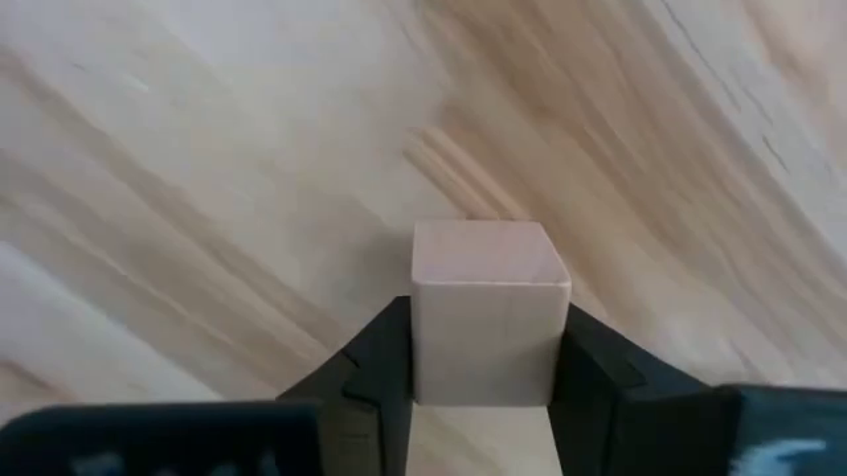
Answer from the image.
[request] The plain tan cube: how wide, in metres?
[reply] 0.029
[request] how long the plain tan cube in real life
[metres]
[reply] 0.043
[request] Give the depth of the plain tan cube relative to the camera. [metres]
[reply] 0.082
